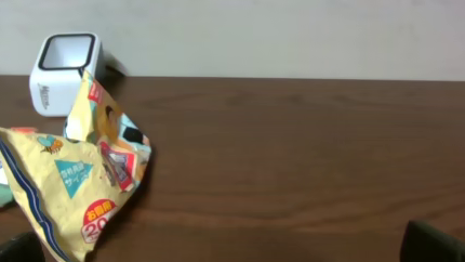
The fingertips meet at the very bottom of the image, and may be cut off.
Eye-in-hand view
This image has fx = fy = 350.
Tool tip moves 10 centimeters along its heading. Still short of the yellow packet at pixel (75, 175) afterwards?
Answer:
Yes.
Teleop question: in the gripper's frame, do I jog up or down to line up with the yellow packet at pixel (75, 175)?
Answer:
Down.
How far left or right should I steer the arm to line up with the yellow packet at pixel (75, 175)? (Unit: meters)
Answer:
Left by 0.109 meters.
